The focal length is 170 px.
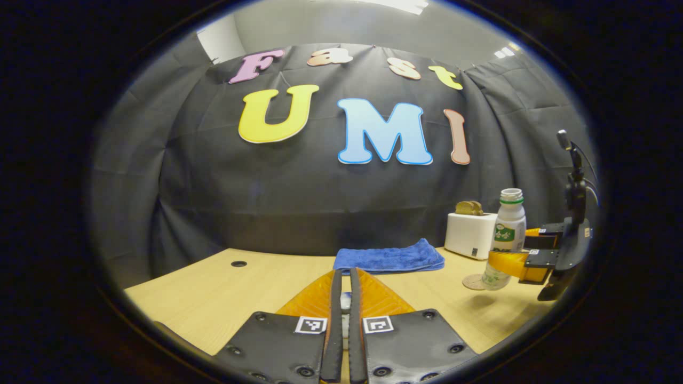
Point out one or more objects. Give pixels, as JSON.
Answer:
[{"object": "coaster", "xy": [474, 281]}]

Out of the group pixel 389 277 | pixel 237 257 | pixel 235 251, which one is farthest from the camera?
pixel 235 251

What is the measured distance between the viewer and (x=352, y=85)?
2.065 feet

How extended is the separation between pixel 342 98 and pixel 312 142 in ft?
0.903

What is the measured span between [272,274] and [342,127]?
633 millimetres

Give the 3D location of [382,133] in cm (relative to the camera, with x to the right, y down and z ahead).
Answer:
(16.0, -28.2, 61.4)

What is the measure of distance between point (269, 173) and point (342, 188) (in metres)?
0.274

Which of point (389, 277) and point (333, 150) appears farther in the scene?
point (333, 150)

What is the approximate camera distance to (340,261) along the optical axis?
1.667 ft

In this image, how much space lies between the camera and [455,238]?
0.528 meters

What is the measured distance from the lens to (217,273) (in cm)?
37.4

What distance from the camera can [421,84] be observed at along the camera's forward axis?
25.56 inches

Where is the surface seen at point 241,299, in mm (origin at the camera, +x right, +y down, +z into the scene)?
(-235, 275, 276)

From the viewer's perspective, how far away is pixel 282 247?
60.2 cm

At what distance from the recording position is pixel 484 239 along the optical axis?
39.2cm

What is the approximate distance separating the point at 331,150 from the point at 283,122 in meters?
0.237

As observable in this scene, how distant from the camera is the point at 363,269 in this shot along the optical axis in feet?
1.486
